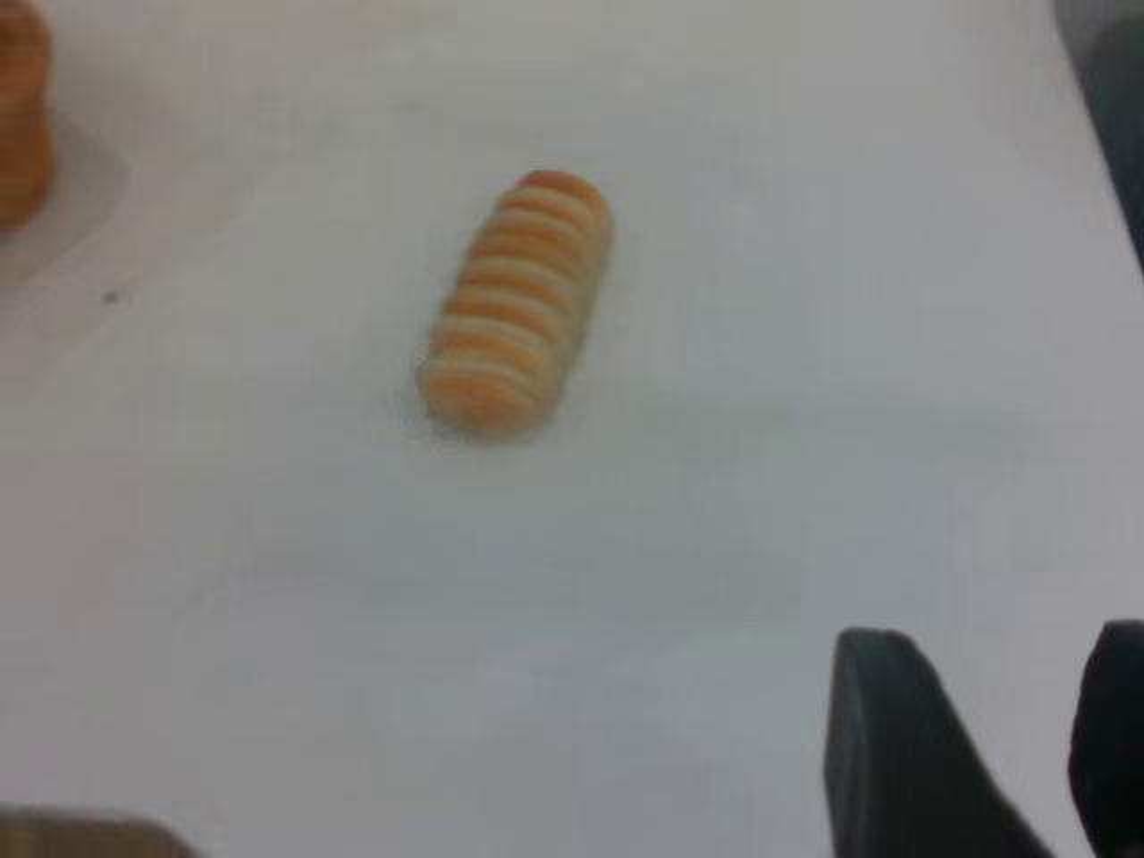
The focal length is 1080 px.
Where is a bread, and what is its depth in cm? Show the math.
Position in the image: (513, 299)
Edge pixels: (456, 277), (585, 333)
Span in the image = sqrt((585 - 456)^2 + (333 - 277)^2) = 141 px
Actual span ≈ 6.5 cm
Distance = focal length * actual span / span in the image = 1080 * 6.5 / 141 = 49.8 cm
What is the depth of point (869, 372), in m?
0.52
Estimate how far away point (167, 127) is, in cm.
59.1
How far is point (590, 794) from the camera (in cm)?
41.3
